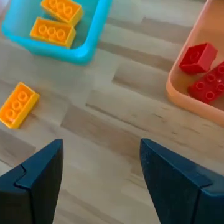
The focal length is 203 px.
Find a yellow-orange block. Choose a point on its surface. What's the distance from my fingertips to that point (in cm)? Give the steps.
Where the fingertips would meet: at (104, 147), depth ≈ 10.9 cm
Yellow-orange block: at (17, 104), depth ≈ 30.6 cm
Ahead = object depth - fingertip depth = 30.6 - 10.9 = 19.7 cm
Right of the fingertips ≈ -11.3 cm
Down from the fingertips ≈ -3.2 cm
Straight-line distance = √(ahead² + right² + down²) = √(19.7² + (-11.3)² + (-3.2)²) = 22.9 cm
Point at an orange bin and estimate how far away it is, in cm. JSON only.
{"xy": [183, 86], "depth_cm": 27.9}
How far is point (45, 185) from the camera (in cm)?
7.2
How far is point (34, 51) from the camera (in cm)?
32.6
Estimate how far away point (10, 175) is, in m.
0.066
